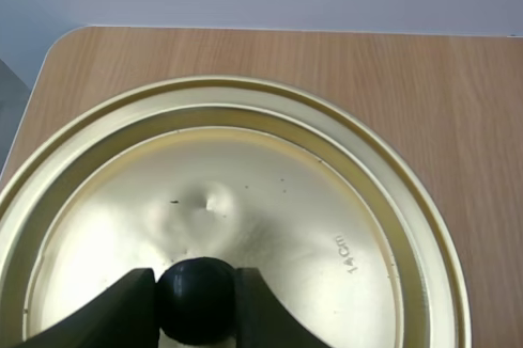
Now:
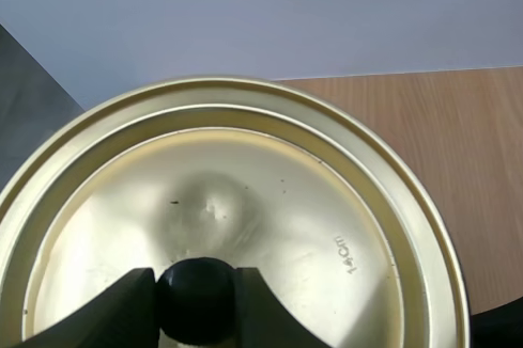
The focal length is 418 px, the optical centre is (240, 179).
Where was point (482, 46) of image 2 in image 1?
[446, 9]
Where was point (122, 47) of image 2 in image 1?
out of view
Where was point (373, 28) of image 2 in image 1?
out of view
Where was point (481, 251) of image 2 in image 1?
hidden
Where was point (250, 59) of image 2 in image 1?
out of view
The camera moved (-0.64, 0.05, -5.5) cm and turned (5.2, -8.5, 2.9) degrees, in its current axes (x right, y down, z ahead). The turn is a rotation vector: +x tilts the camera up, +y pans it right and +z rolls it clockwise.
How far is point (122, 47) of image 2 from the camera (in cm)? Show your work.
In image 1: out of view, so can't triangulate
Estimated depth ~ 49.7 cm
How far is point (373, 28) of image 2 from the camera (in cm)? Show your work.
In image 1: out of view, so can't triangulate
Estimated depth ~ 42.6 cm
